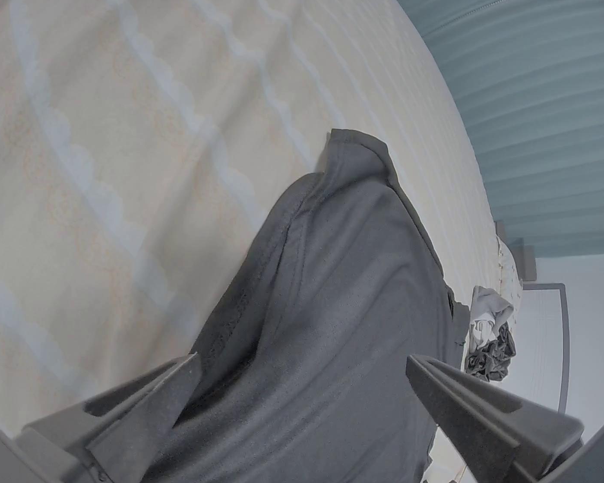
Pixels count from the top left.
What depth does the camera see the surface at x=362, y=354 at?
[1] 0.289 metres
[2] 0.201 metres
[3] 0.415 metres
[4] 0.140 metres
[2] 0.201 metres
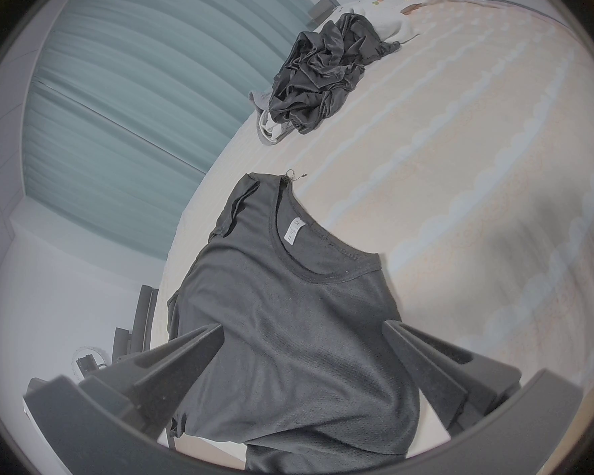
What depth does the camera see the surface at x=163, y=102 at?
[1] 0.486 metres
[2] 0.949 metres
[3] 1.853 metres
[2] 0.949 metres
